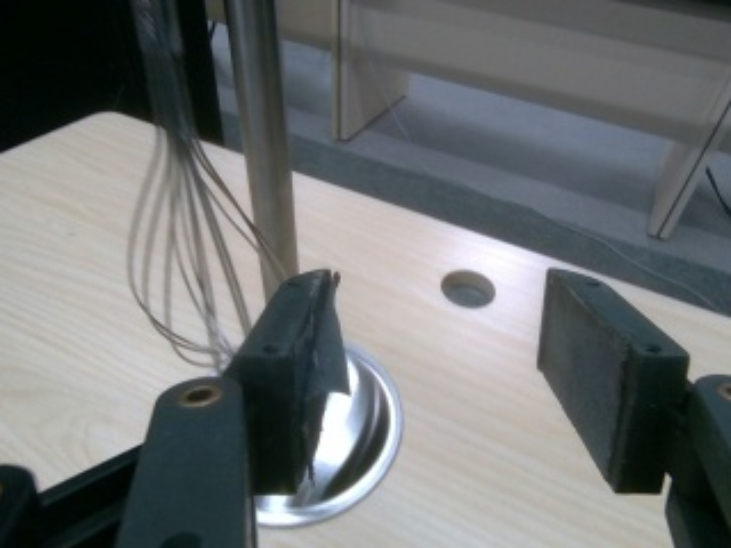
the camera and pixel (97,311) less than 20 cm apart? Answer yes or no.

No.

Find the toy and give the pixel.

The camera can't see the toy from here.

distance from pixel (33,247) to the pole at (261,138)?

36.6 cm.

